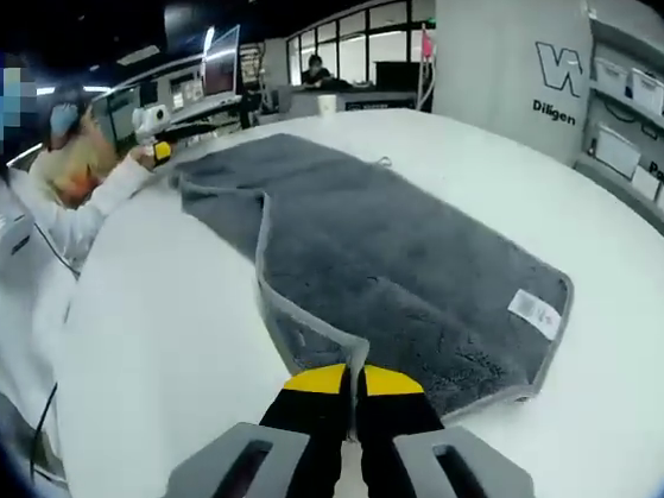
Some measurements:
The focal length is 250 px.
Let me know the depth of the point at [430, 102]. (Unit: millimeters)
2392 millimeters
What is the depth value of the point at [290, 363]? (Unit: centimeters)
15.1 centimeters
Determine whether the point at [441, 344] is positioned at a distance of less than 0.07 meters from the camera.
no
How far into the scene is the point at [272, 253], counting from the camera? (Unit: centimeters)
23.7 centimeters
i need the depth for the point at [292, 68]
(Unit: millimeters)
5676 millimeters
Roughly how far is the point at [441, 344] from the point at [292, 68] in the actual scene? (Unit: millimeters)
7643 millimeters
